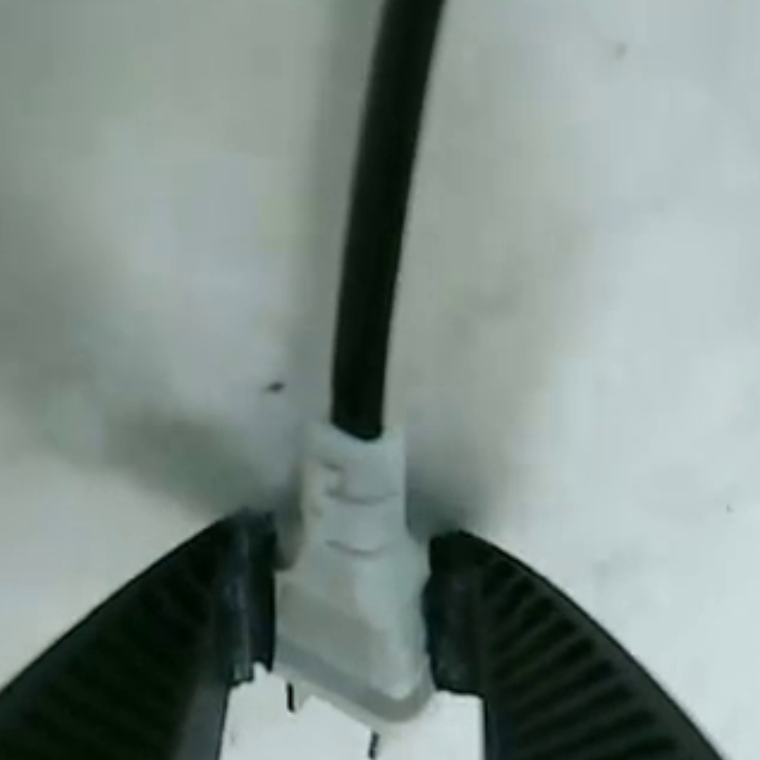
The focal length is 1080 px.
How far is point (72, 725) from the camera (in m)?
0.10
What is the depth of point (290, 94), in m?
0.08
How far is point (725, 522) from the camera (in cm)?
11.5
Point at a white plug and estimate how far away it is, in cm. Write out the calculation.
Location: (350, 646)
Edges: (278, 577), (426, 577)
Size in the image = 426 - 278 = 148 px
True size: about 1.7 cm
Depth = focal length * true size / size in the image = 1080 * 1.7 / 148 = 12.4 cm
